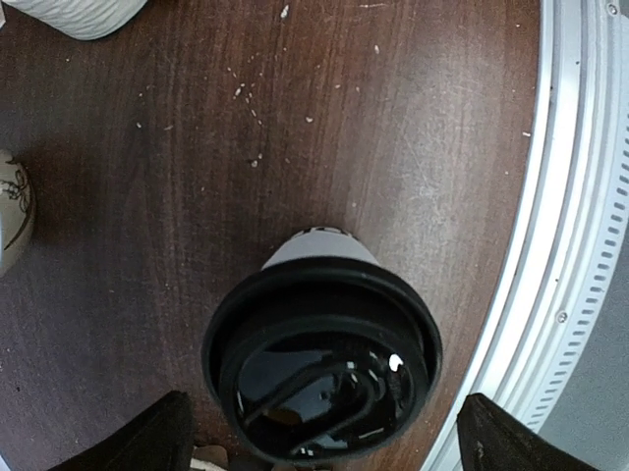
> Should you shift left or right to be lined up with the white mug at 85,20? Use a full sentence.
In the photo, the white mug at 85,20 is found to the left of the gripper.
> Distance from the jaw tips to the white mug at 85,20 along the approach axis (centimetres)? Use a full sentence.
To be level with the white mug at 85,20, the gripper must still advance 12.6 cm.
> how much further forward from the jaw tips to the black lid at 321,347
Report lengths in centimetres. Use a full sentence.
The approach depth from the fingertips to the black lid at 321,347 is about 1.1 cm.
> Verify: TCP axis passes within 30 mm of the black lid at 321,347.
yep
